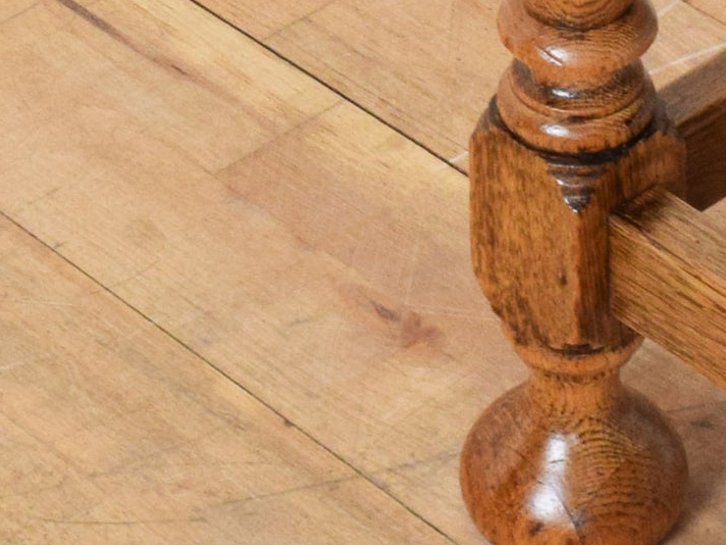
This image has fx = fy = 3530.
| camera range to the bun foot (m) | 1.25 |
